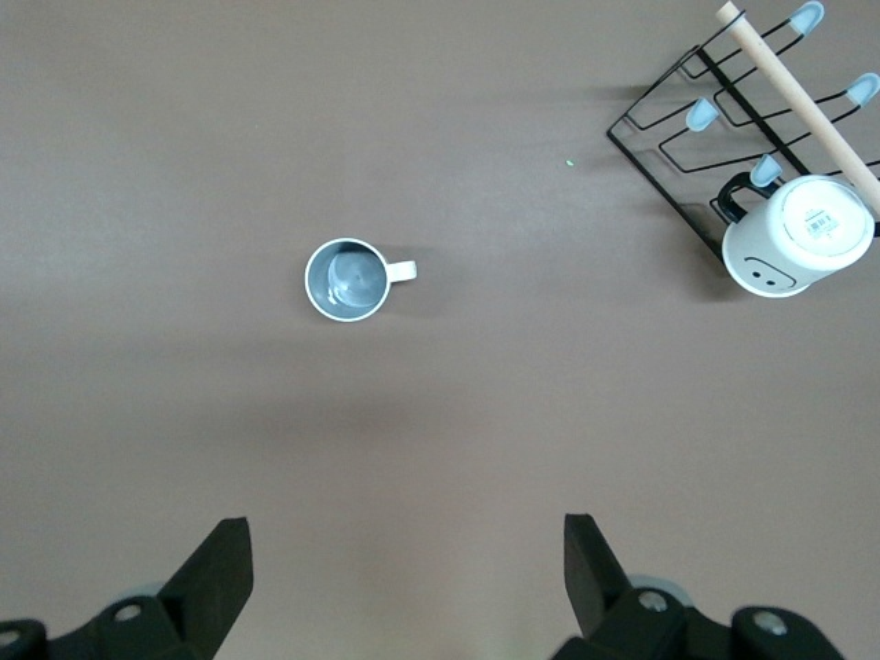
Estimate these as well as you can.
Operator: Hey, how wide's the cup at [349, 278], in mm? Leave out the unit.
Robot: 94
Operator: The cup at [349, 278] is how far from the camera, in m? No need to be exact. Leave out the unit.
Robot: 0.61
